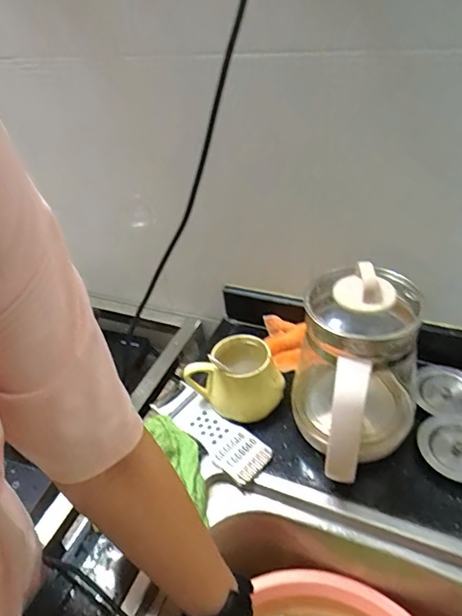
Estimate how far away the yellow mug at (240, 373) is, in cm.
56.4
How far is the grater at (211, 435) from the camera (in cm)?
55.5
